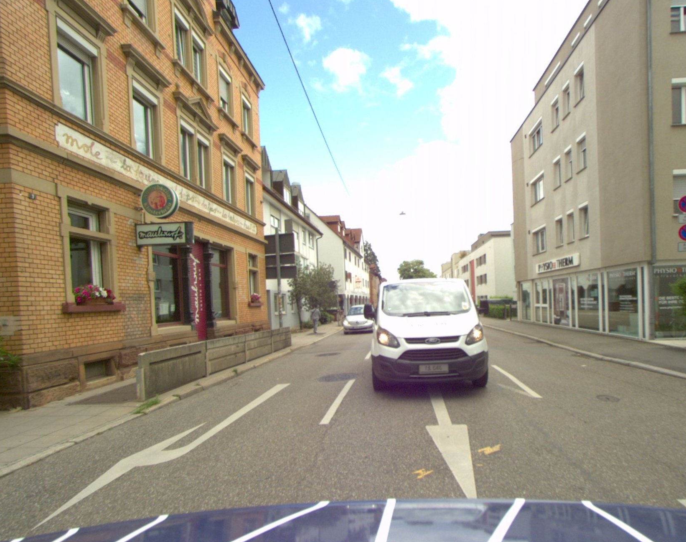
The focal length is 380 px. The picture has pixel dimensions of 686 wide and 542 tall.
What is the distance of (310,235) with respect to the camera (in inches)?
1444

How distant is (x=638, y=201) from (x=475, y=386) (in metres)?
10.0

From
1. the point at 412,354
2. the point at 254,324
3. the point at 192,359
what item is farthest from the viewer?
the point at 254,324

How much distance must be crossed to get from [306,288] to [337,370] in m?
15.3

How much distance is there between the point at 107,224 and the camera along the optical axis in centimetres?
887

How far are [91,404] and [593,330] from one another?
1722cm

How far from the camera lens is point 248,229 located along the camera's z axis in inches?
644

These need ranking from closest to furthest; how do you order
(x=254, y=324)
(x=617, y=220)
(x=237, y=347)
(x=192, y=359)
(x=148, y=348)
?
(x=192, y=359)
(x=148, y=348)
(x=237, y=347)
(x=617, y=220)
(x=254, y=324)

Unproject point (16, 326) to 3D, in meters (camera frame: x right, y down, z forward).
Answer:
(-5.10, 0.93, 6.75)

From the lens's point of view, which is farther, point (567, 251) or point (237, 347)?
point (567, 251)

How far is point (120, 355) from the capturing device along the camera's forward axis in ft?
28.6

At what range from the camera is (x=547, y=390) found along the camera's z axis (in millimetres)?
6171

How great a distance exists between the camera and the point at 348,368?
32.4ft

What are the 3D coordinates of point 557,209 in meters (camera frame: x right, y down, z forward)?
(10.29, -2.94, 17.29)

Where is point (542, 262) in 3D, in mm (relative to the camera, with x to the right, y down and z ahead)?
(10695, -442, 19157)

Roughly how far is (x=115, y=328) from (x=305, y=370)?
4.32 meters

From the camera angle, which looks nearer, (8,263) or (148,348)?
(8,263)

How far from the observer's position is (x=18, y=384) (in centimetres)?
656

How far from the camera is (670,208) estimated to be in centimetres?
1054

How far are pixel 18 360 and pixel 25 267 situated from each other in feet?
4.90

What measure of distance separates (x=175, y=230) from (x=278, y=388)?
436 centimetres

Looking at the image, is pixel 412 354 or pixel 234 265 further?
pixel 234 265

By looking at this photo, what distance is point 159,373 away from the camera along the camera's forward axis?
23.6 feet
